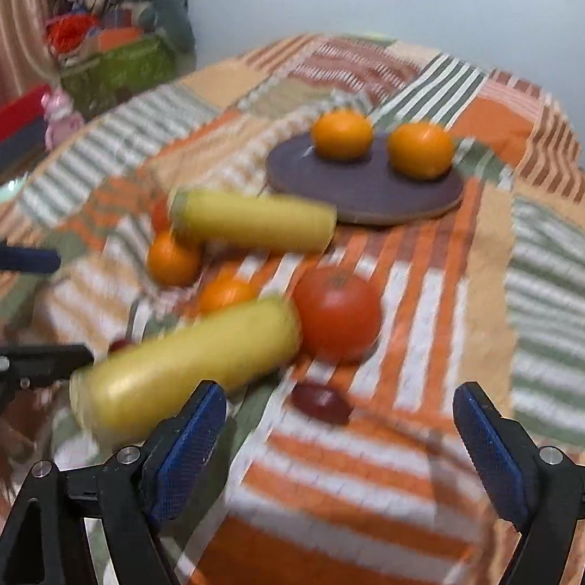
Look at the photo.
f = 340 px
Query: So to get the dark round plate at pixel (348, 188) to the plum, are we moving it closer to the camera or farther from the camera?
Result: closer
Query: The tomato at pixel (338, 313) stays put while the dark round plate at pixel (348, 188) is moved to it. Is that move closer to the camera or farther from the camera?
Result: closer
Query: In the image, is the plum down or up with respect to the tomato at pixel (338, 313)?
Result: down
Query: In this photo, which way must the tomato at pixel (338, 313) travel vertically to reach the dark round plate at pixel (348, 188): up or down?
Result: up
